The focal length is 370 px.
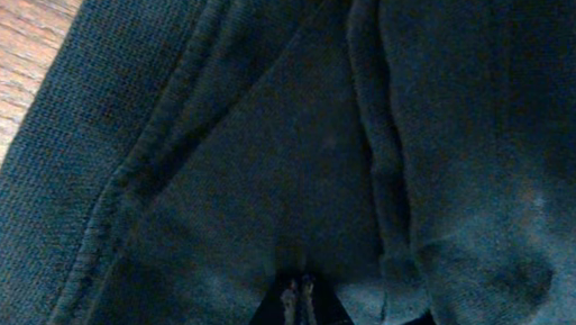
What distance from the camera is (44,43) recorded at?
0.070 m

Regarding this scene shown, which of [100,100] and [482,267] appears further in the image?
[482,267]

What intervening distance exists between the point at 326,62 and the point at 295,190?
0.030 meters

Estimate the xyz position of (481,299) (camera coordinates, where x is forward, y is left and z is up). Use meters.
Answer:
(0.100, -0.054, -0.038)

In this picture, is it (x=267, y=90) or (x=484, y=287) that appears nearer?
(x=267, y=90)

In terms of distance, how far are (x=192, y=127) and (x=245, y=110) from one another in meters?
0.012

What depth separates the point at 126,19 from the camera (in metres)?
0.070

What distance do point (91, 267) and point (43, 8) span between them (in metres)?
0.056

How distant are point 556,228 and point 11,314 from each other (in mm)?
137

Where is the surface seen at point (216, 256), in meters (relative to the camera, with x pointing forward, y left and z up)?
(0.090, 0.018, -0.023)

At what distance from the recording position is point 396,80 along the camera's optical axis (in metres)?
0.081

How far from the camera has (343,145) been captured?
0.085 meters

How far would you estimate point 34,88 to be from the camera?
0.073m

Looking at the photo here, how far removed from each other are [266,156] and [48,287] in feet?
0.193

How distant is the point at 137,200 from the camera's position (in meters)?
0.084

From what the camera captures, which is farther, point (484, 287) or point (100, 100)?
point (484, 287)

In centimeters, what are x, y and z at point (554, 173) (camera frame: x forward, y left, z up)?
(9.0, -6.8, -0.3)

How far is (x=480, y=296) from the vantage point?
3.93 inches

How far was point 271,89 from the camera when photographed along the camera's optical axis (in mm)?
79

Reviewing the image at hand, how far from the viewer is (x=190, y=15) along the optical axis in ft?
0.234

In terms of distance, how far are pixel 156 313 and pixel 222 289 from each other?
1.8 cm
